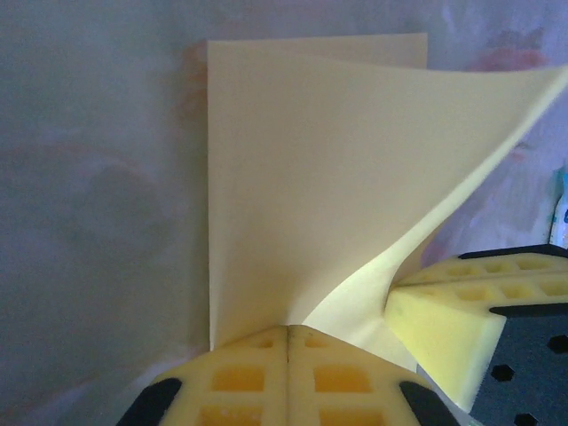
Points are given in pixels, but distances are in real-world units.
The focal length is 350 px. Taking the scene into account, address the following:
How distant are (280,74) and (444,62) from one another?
85 mm

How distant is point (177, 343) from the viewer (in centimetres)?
7.3

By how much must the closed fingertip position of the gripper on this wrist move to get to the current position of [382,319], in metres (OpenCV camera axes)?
(0.038, 0.013, 0.043)

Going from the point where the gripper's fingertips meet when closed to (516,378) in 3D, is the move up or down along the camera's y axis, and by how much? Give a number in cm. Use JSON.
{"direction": "down", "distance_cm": 1.8}

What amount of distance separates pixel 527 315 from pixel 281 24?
0.326 ft

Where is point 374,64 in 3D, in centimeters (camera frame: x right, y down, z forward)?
(2.6, -4.3, 10.0)

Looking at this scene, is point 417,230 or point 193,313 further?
point 417,230

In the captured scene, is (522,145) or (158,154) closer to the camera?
(158,154)

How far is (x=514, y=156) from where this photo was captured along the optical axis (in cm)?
22.4

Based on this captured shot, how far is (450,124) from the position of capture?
5.59 inches

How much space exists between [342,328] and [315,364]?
0.052m

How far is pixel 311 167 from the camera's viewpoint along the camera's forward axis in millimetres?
92

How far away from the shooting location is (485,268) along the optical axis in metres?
0.131

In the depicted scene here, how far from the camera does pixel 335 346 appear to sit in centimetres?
7.7

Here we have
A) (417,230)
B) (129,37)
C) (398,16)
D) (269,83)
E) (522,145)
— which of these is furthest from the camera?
(522,145)

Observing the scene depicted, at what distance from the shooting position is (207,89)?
0.218ft

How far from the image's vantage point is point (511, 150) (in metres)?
0.217

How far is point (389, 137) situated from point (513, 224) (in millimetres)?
203

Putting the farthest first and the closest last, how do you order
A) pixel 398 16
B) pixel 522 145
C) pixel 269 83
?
pixel 522 145 > pixel 398 16 > pixel 269 83

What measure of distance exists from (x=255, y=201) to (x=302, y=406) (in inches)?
1.70

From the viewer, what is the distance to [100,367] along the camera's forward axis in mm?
62

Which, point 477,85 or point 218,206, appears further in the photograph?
point 477,85

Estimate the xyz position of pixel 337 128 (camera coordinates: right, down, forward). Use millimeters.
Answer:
(15, -23, 95)

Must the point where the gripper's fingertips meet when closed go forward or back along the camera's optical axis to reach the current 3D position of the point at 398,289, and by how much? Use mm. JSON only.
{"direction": "forward", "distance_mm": 34}

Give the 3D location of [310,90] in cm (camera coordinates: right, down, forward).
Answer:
(0.6, -3.0, 8.5)

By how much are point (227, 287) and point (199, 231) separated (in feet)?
0.053

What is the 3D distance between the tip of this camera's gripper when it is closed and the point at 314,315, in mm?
13
